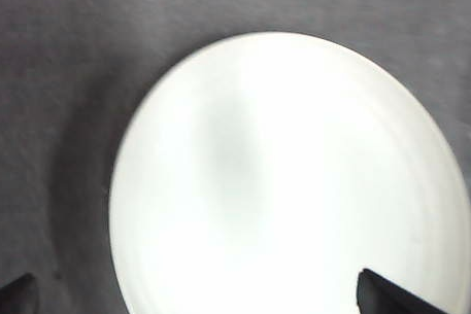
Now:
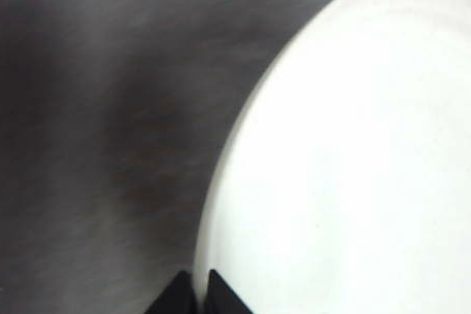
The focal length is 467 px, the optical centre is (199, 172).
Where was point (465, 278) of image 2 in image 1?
out of view
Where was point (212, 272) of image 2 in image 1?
on the gripper
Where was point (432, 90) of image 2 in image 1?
out of view
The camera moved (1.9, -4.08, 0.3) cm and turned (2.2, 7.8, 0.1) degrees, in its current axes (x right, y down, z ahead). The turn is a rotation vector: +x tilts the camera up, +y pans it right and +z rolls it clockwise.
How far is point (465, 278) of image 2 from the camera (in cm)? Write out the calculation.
Same point in image 1: out of view, so can't triangulate
Depth: about 18.4 cm
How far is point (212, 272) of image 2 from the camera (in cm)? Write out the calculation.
Same point in image 1: it moves with the camera, so can't triangulate
Depth: about 11.8 cm
